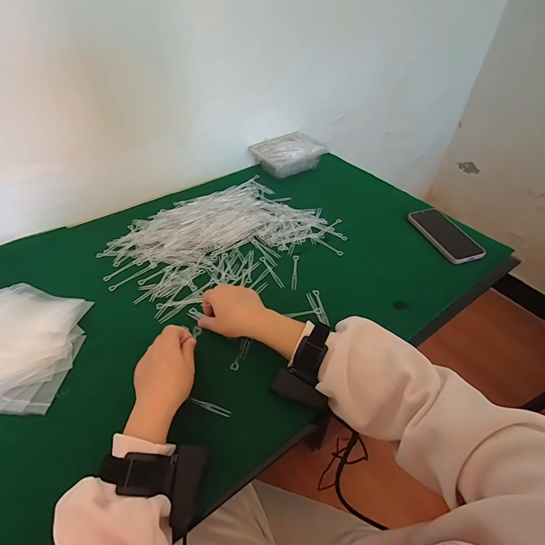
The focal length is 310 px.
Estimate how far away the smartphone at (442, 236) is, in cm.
65.9
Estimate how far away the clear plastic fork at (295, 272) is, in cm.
58.8
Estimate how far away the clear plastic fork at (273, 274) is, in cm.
58.6
